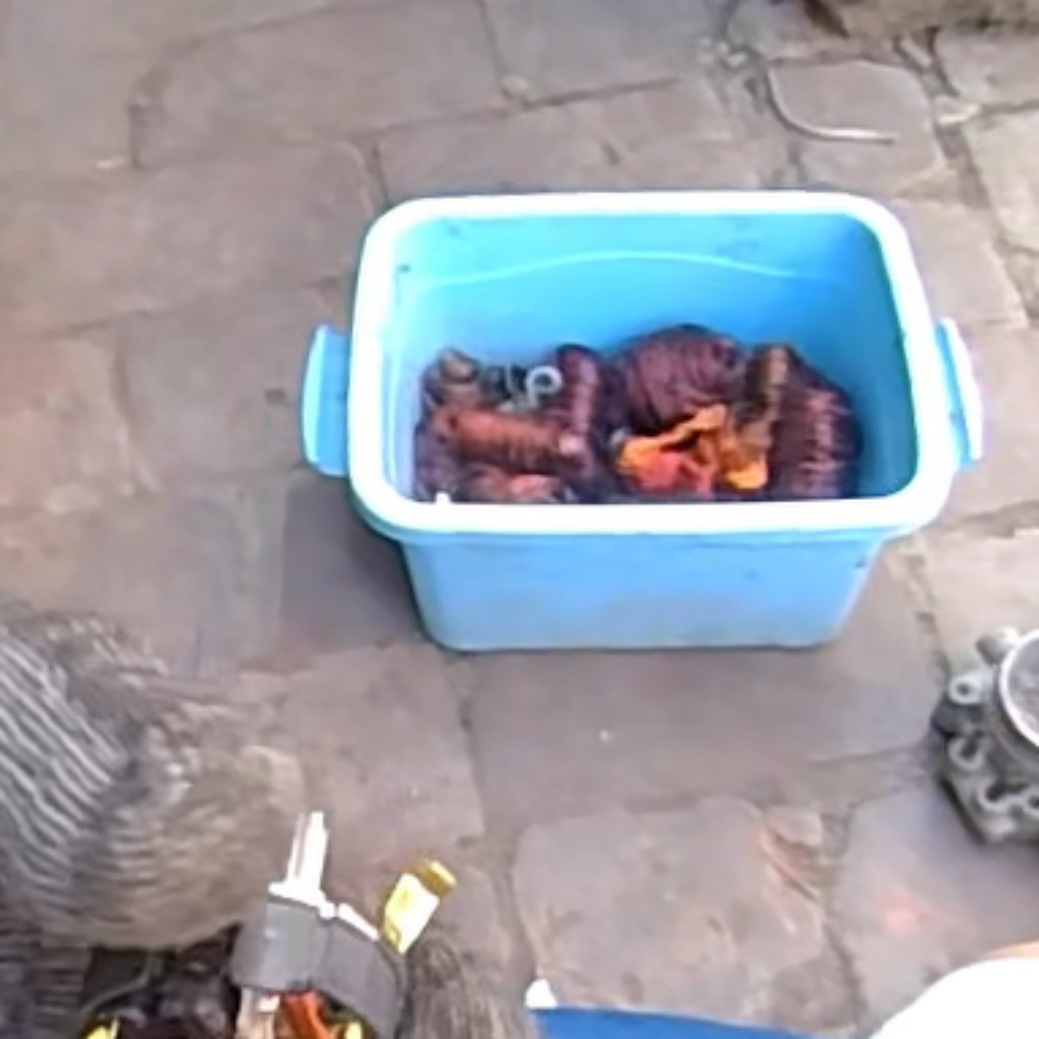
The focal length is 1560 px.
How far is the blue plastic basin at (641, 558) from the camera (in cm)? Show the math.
Edges: (298, 421), (983, 421)
Physical span ≈ 33.4 cm
Span in pixels = 983 - 298 = 685 px
Depth = focal length * physical span / span in pixels = 1560 * 33.4 / 685 = 76.1 cm
